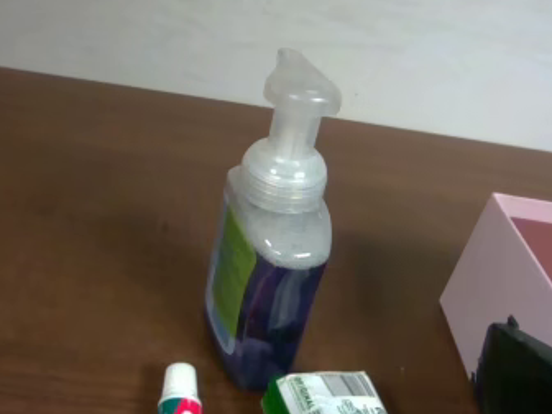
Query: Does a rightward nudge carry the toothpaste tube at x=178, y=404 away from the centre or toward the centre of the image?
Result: toward the centre
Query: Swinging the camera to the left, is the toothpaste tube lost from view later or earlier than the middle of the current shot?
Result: later
